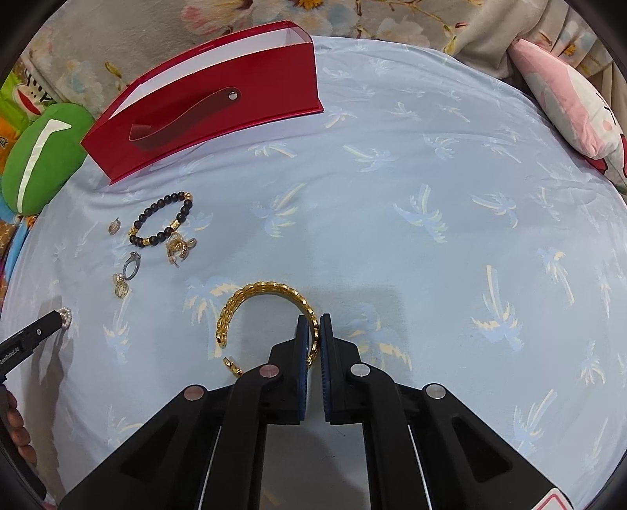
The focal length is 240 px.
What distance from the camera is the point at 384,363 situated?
0.376 ft

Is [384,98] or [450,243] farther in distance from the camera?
[384,98]

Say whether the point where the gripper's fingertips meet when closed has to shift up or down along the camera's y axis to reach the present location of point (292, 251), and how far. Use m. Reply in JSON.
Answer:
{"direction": "up", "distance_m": 0.044}

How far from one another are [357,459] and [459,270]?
0.413 feet

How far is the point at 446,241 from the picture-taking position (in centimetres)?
14.8

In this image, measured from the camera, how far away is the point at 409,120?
0.235m

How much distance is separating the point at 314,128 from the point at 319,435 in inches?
10.59

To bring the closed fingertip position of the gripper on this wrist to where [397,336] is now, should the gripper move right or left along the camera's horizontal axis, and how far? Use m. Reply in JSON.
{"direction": "right", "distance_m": 0.043}

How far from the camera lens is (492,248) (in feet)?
0.464

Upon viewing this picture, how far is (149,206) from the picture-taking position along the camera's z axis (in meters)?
0.201

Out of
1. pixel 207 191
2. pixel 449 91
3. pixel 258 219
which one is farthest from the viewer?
pixel 449 91

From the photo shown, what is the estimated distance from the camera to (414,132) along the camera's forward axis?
221 mm

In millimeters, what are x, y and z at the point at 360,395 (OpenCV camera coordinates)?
(15, 44, 72)

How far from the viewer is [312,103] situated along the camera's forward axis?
0.246m

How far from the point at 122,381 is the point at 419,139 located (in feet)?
1.109

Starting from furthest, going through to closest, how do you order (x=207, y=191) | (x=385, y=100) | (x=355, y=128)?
(x=385, y=100)
(x=355, y=128)
(x=207, y=191)

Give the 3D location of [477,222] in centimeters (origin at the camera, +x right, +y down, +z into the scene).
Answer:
(12.4, -3.2, 15.4)

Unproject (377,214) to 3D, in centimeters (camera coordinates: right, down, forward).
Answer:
(4.4, -3.4, 16.4)

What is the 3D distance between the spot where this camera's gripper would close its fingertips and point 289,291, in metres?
0.027

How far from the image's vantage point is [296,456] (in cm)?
9.3

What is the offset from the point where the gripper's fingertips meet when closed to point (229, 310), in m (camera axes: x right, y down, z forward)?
(-0.052, -0.009, 0.007)

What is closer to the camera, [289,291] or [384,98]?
[289,291]

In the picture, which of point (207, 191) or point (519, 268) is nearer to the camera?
point (519, 268)

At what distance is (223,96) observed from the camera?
0.207 m

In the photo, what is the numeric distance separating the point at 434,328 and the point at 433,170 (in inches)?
5.58

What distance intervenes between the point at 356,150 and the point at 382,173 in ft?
0.134

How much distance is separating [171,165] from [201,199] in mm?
103
